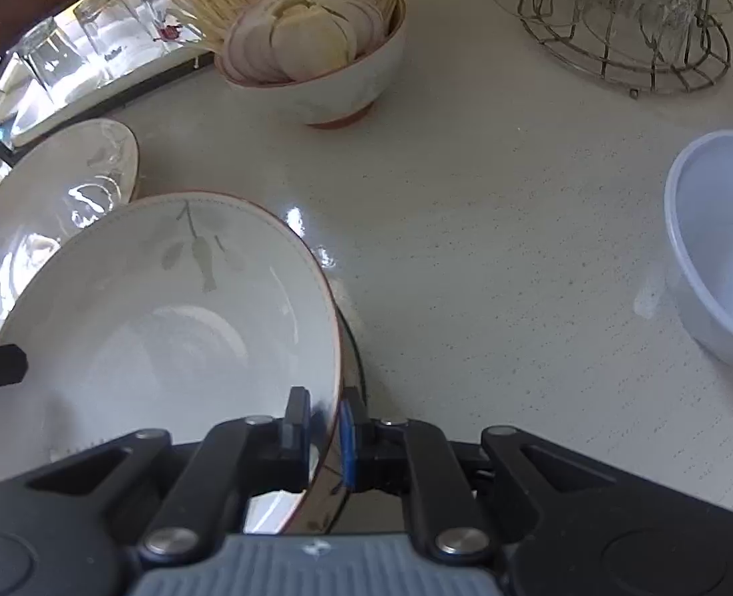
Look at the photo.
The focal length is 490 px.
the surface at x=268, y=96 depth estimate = 25 cm
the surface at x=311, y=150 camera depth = 30 cm
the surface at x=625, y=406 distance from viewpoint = 20 cm
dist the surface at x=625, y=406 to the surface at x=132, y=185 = 30 cm
